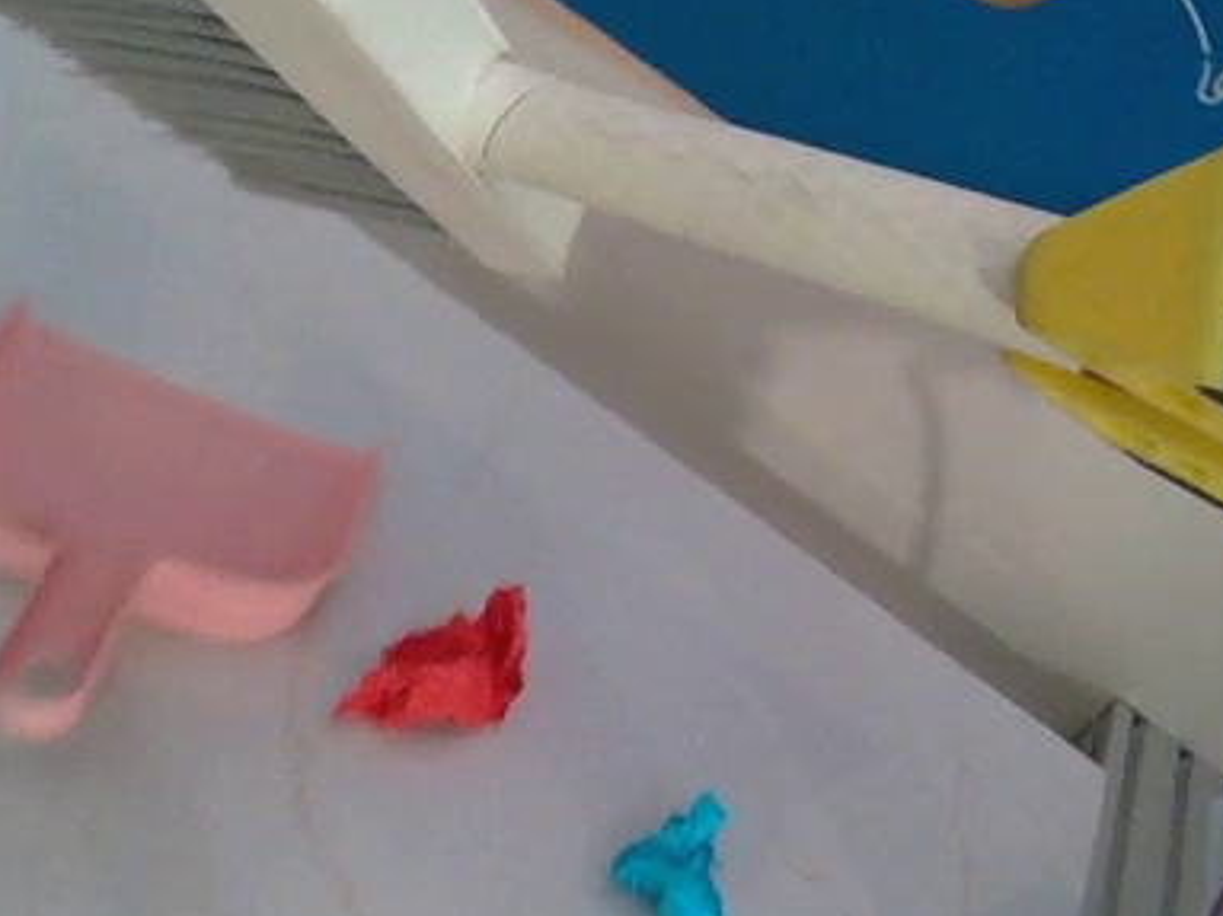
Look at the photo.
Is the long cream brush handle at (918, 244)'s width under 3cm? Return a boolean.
true
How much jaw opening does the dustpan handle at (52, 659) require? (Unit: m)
0.026m
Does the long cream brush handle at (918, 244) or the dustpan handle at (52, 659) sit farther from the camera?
the dustpan handle
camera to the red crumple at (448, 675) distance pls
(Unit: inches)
16.2in
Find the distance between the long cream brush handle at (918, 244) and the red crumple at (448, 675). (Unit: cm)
24.9cm
